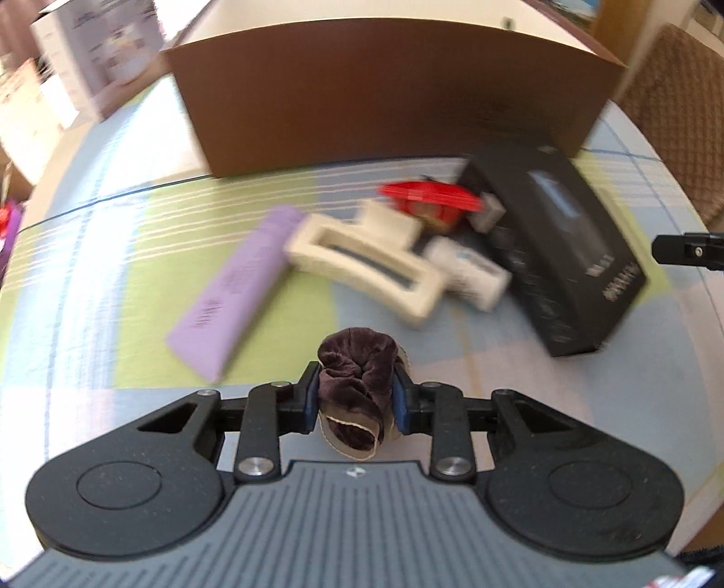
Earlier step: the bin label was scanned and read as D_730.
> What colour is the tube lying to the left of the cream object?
The tube is light purple.
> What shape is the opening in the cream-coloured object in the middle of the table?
The opening is a long, narrow slot.
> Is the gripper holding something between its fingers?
Yes, the gripper has a piece of bunched-up fabric between its fingers.
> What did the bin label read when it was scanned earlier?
D_730
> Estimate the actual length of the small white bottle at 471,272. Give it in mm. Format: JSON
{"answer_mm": 52}
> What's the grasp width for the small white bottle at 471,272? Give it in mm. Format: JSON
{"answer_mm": 27}
